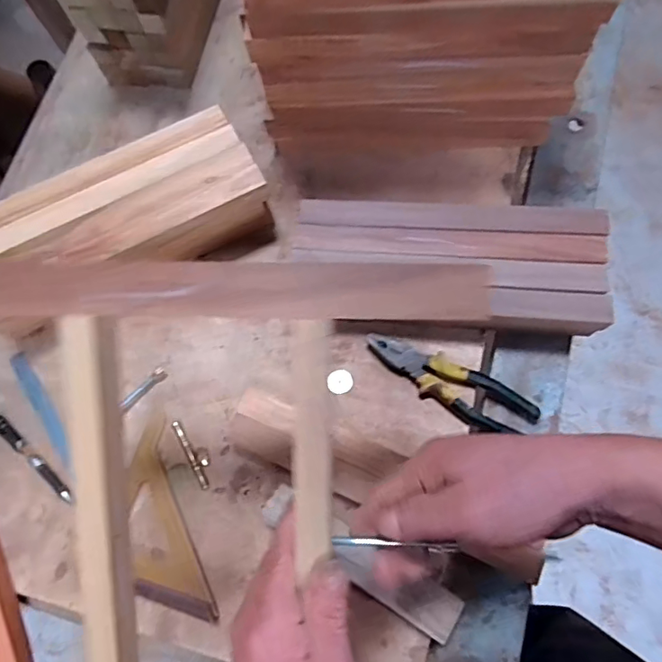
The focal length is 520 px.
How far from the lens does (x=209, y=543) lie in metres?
0.538

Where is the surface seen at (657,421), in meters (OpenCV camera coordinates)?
(0.769, 0.213, 1.226)

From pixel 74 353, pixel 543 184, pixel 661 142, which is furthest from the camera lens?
pixel 661 142

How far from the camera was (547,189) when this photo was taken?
2.045 ft

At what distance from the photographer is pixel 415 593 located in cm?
48.1

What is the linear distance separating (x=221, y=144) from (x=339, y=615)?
47.6cm

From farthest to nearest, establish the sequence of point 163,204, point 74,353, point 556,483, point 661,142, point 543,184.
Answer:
1. point 661,142
2. point 543,184
3. point 163,204
4. point 74,353
5. point 556,483

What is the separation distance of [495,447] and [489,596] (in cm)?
32.1

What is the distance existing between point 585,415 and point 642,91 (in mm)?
895

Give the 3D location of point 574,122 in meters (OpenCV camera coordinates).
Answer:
(0.306, -0.262, 0.653)

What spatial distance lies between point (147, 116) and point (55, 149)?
0.129m

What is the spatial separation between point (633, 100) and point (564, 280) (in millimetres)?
1177

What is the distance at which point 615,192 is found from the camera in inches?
52.73

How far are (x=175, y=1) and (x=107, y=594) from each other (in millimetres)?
623

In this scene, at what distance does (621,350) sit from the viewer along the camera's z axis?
1.254 m

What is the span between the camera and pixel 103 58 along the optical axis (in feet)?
2.199

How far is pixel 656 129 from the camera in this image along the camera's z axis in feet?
4.481

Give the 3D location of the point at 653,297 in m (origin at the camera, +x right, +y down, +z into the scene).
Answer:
(0.806, -0.084, 1.299)

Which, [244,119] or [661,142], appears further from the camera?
[661,142]

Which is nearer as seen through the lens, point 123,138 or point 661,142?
point 123,138

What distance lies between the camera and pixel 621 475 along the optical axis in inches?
10.14

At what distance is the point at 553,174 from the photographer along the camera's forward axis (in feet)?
2.050
